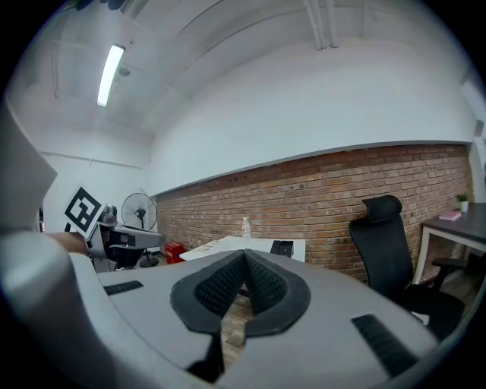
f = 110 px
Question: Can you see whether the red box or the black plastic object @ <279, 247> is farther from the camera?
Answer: The red box

